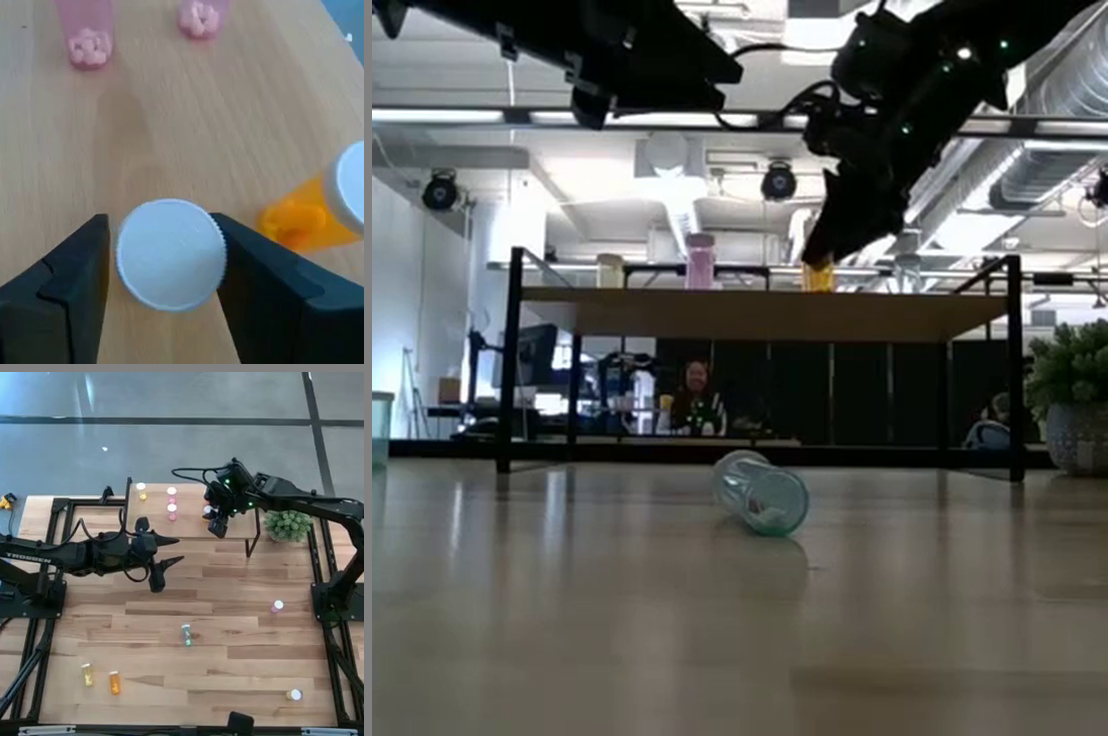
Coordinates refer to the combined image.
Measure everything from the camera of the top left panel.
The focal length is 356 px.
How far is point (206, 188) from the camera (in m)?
0.156
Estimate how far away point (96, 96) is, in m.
0.169
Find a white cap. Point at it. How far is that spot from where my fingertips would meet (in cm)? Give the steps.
Where the fingertips would meet: pixel (165, 227), depth ≈ 10.9 cm
White cap: pixel (172, 255), depth ≈ 8.3 cm
Forward = object depth - fingertip depth = 8.3 - 10.9 = -2.6 cm
Right of the fingertips ≈ -0.1 cm
Down from the fingertips ≈ 0.2 cm
Distance = √(forward² + right² + down²) = √((-2.6)² + (-0.1)² + 0.2²) = 2.6 cm
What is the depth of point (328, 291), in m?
0.061
